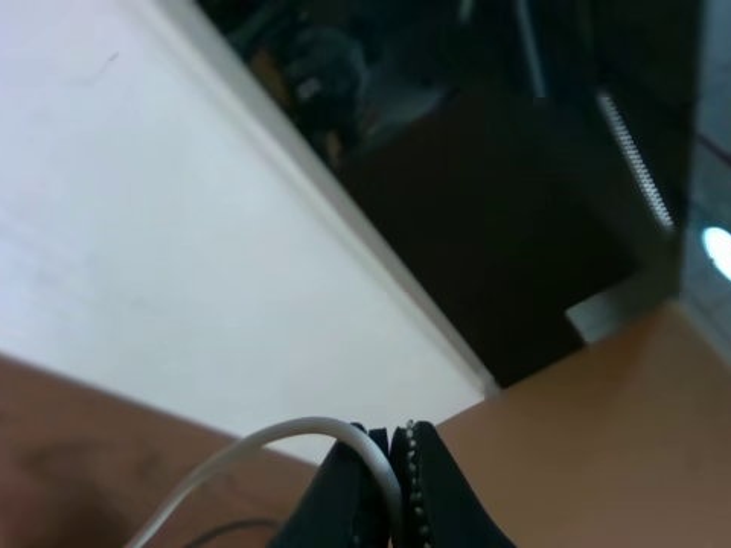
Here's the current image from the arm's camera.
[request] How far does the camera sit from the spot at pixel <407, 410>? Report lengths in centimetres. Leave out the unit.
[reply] 92.8
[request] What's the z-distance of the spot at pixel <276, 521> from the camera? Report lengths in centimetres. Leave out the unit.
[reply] 79.7
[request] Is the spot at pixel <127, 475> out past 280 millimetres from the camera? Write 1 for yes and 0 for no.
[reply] 1
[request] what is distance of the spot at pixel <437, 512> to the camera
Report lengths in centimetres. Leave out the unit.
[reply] 6.1
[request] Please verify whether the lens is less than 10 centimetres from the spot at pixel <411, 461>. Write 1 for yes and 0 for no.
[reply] 1
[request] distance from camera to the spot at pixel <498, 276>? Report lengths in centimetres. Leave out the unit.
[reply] 81.7
